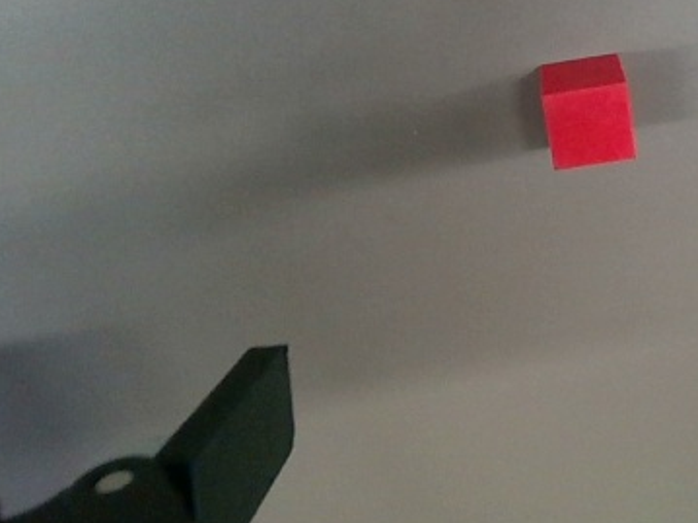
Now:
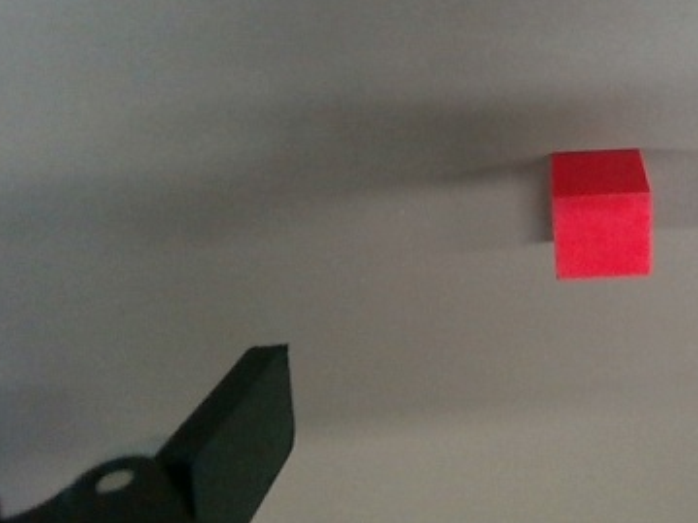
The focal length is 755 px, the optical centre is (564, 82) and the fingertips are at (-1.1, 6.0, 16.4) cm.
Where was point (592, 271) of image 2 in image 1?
[583, 160]
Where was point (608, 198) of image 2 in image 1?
[591, 92]
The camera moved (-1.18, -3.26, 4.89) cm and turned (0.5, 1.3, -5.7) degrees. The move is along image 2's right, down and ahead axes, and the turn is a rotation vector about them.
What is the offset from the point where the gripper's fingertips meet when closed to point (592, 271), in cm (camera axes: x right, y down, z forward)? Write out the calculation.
In image 1: (583, 160)
Lens distortion: small
With the camera's turn undone = (583, 160) rotated by (-0.5, -1.3, 5.7) degrees = (558, 167)
Parallax in y = 167 − 271 = -104 px
Pixels from centre = 167 − 82 = 85 px
Depth = (focal length × move down − pixels from centre × move ahead) ÷ parallax = (755 × (-3.26) − 85 × 4.89) ÷ (-104) = (-2461.3 − 415.65) ÷ (-104) = -2876.95 ÷ (-104) = 27.7 cm
Right of the camera = (x − centre x) × depth ÷ focal length = (592 − 564) × 27.7 ÷ 755 = 1.0 cm
Down from the camera = (y − centre y) × depth ÷ focal length = (271 − 82) × 27.7 ÷ 755 = 6.9 cm
Offset = (right, down, depth) − fingertips = (1.0, 6.9, 27.7) − (-1.1, 6.0, 16.4) = (2.1, 0.9, 11.3) cm
Would the fingertips close on that exact spot? no
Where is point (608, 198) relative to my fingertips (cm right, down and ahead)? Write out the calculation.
In image 1: (591, 92)
Lens distortion: small
With the camera's turn undone = (591, 92) rotated by (-0.5, -1.3, 5.7) degrees = (572, 100)
Parallax in y = 100 − 198 = -98 px
Pixels from centre = 100 − 82 = 18 px
Depth = (focal length × move down − pixels from centre × move ahead) ÷ parallax = (755 × (-3.26) − 18 × 4.89) ÷ (-98) = (-2461.3 − 88.02) ÷ (-98) = -2549.32 ÷ (-98) = 26.0 cm
Right of the camera = (x − centre x) × depth ÷ focal length = (608 − 564) × 26.0 ÷ 755 = 1.5 cm
Down from the camera = (y − centre y) × depth ÷ focal length = (198 − 82) × 26.0 ÷ 755 = 4.0 cm
Offset = (right, down, depth) − fingertips = (1.5, 4.0, 26.0) − (-1.1, 6.0, 16.4) = (2.6, -2.0, 9.6) cm
Would the fingertips close on that exact spot? no
